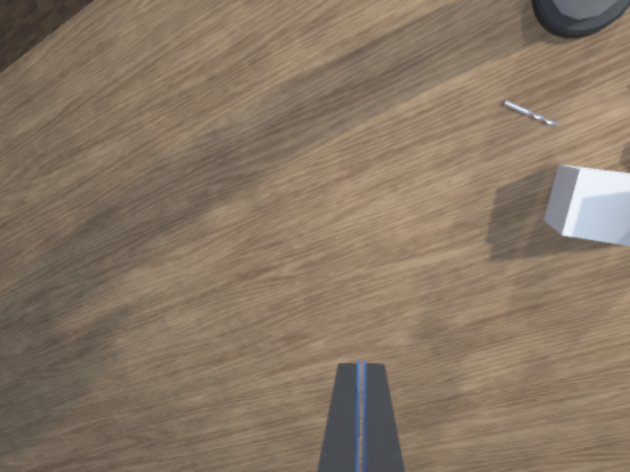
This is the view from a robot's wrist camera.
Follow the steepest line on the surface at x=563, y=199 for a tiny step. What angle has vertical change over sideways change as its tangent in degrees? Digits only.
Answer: 90
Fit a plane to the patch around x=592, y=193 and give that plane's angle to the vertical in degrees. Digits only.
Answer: 90
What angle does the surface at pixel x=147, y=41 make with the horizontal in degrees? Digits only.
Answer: 0
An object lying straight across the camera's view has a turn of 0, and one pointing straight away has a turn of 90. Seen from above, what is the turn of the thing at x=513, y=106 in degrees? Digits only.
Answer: 23
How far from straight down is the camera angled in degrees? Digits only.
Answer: 24
